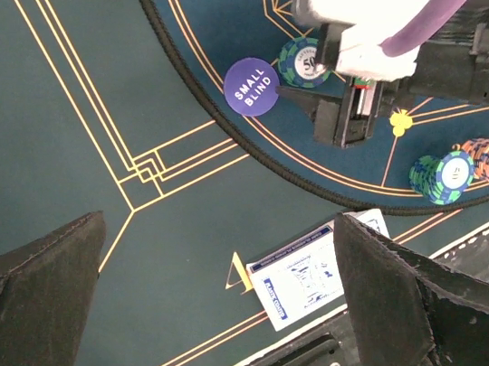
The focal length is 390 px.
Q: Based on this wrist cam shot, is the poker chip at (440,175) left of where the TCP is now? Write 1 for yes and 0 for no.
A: 0
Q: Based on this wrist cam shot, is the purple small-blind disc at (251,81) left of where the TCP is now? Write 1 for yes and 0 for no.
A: 0
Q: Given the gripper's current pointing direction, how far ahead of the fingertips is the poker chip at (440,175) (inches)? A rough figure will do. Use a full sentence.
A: The forward distance from the fingertips along the gripper's axis to the poker chip at (440,175) is 5 in.
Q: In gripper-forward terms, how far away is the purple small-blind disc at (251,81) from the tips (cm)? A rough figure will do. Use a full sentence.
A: Moving straight along its axis, the tool tip reaches the level of the purple small-blind disc at (251,81) after 18 cm.
